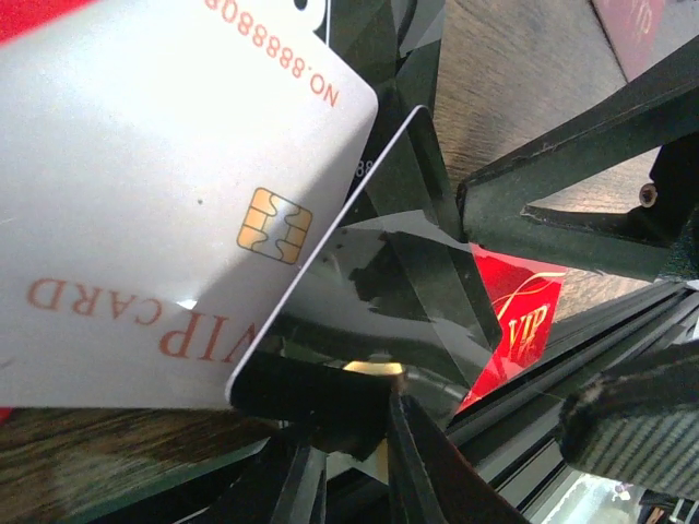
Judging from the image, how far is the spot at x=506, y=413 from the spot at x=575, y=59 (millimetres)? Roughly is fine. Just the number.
131
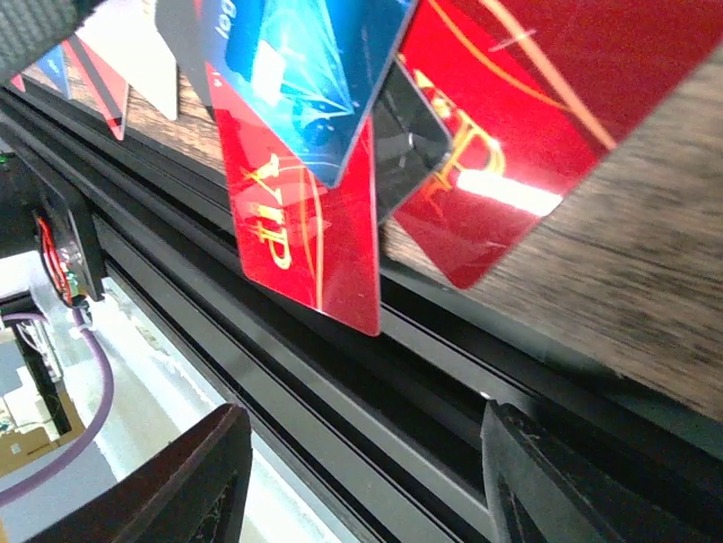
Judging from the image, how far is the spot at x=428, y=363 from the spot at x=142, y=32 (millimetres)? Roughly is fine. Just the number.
123
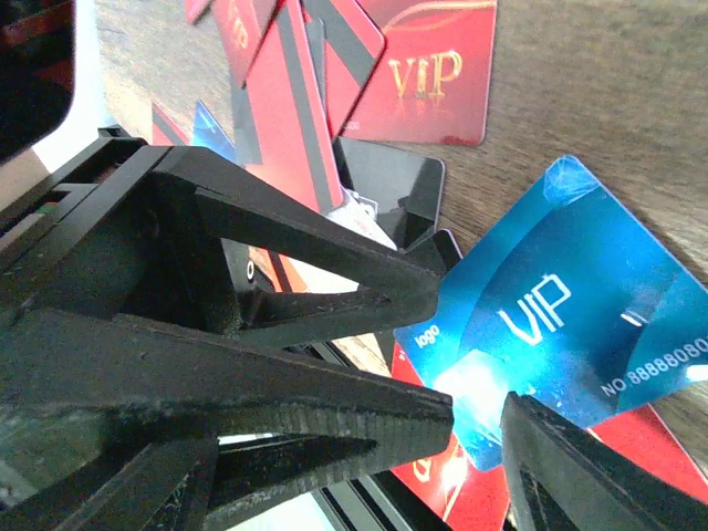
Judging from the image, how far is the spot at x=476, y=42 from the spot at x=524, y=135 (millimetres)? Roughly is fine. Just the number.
29
